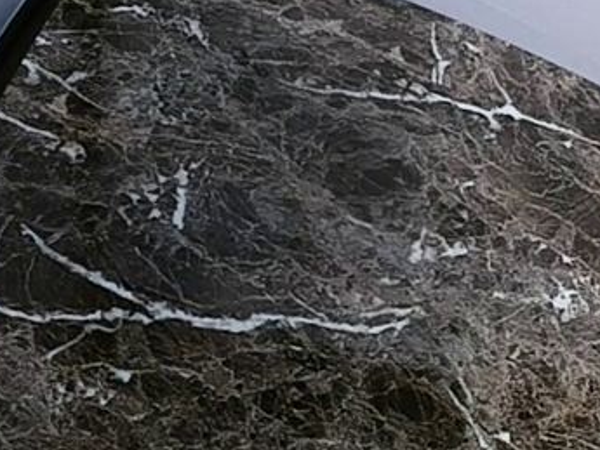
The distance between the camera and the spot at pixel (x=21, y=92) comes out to 35 cm.
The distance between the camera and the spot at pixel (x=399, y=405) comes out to 32 cm.
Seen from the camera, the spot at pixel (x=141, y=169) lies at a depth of 35 cm.
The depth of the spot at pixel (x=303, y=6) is 44 cm.
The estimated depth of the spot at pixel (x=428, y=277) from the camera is 37 cm.
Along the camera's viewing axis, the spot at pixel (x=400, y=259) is 36 cm out.
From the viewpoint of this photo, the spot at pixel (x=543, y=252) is 40 cm away.
